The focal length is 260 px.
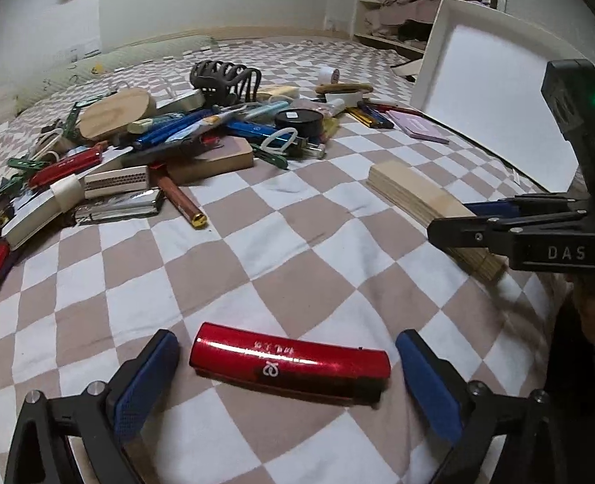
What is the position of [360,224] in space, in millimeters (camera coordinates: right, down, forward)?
(40, -11, 164)

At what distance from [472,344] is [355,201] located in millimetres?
122

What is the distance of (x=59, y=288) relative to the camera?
0.113 metres

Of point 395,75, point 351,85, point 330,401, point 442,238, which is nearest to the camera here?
point 330,401

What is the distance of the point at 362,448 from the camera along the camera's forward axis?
0.074 m

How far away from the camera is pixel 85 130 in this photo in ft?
0.635

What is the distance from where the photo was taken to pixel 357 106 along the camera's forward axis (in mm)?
349

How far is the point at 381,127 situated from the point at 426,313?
10.62 inches

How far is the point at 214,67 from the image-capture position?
25.0 cm

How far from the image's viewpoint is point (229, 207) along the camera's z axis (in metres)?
0.171

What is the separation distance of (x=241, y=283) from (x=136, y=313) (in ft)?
0.187

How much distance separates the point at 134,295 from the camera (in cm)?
11.7

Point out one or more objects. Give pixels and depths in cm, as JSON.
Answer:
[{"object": "wooden board", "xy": [415, 196], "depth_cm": 17.0}]

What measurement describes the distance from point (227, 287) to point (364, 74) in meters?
0.703

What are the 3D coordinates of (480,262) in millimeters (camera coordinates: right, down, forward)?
(117, 11, 138)

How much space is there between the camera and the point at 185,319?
111 mm

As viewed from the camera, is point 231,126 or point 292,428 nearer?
point 292,428

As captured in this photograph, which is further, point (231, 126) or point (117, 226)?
point (231, 126)
